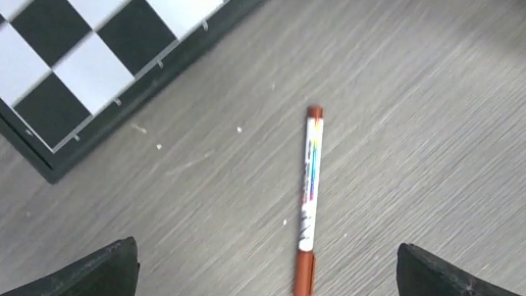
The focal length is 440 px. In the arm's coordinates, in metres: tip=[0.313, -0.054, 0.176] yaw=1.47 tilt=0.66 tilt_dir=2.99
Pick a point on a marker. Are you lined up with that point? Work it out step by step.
Marker: at (304, 276)
Spot straight below the gripper: (261, 173)
Error right in the picture ≈ 0.031 m
Error up in the picture ≈ -0.074 m
Picture right, in the arm's axes = (cos(yaw), sin(yaw)) = (cos(1.47), sin(1.47)) = (0.101, 0.995)
Picture up, in the arm's axes = (-sin(yaw), cos(yaw)) = (-0.995, 0.101)
Move = error right * picture right + error up * picture up = 0.031 * (0.101, 0.995) + (-0.074) * (-0.995, 0.101) = (0.077, 0.023) m
Target = tip + move = (0.313, -0.054) + (0.077, 0.023) = (0.390, -0.031) m
Length of the move = sqrt(0.077^2 + 0.023^2) = 0.080 m
Lined up (within 0.02 m)? 0.080 >= 0.02, so no
